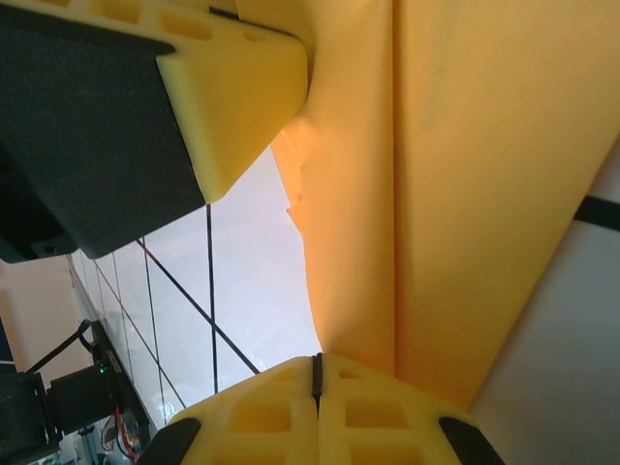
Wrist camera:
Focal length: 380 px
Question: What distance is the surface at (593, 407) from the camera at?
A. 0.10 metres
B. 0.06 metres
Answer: B. 0.06 metres

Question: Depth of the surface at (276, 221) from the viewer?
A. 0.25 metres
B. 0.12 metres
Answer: B. 0.12 metres

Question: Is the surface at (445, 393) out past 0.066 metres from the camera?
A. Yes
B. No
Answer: A. Yes

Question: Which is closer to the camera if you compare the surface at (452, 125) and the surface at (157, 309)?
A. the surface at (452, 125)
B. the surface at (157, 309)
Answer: A. the surface at (452, 125)

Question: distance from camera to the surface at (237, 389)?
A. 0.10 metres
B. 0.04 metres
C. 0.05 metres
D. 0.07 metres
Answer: D. 0.07 metres

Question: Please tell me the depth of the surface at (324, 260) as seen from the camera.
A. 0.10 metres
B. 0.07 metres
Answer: A. 0.10 metres

